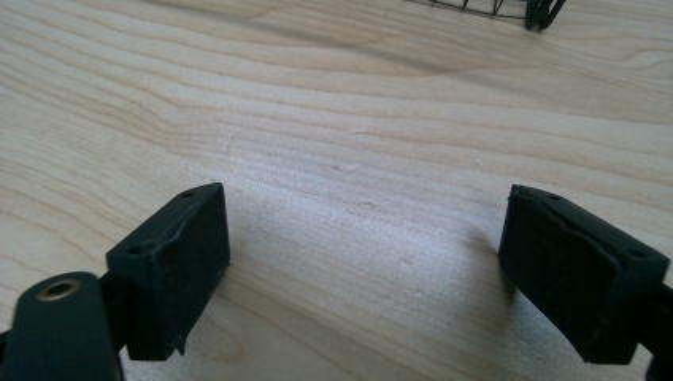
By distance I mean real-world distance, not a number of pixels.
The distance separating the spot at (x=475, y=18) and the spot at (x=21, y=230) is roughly 186 mm.
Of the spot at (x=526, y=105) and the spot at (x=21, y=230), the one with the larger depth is the spot at (x=526, y=105).
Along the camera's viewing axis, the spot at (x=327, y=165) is 116 mm out.
